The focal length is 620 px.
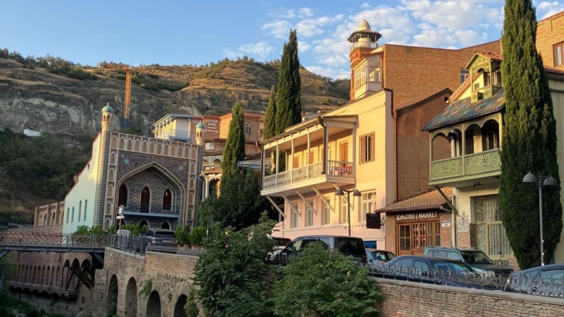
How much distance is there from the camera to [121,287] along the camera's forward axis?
107ft

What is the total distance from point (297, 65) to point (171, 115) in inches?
1540

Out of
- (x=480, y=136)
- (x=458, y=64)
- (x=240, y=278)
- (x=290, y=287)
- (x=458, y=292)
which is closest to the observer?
(x=458, y=292)

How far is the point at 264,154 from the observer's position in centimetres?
3588

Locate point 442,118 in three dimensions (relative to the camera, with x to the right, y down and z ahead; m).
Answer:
(6.13, -1.52, 23.64)

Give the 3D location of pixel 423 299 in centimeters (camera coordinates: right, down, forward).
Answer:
(298, 297, 1301)

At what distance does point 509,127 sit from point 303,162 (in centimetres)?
1646

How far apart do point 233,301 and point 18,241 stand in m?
21.8

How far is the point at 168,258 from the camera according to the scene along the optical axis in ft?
87.9

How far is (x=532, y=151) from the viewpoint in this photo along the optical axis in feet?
62.4

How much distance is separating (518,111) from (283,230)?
61.0 ft

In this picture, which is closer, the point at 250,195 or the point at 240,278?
the point at 240,278

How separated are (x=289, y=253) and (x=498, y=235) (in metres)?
7.64

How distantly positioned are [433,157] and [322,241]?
10746mm

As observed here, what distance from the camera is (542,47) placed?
34781 mm

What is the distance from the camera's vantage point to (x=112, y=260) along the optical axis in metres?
35.7

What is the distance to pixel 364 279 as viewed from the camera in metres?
14.6

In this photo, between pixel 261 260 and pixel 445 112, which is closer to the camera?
pixel 261 260

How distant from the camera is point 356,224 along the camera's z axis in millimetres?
28797

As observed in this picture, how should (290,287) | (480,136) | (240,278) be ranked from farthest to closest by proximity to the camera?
(480,136)
(240,278)
(290,287)

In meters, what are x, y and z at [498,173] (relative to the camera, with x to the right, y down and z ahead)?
(7.09, 0.48, 20.25)

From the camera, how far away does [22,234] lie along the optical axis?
35875mm

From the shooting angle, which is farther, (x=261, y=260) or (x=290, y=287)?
(x=261, y=260)
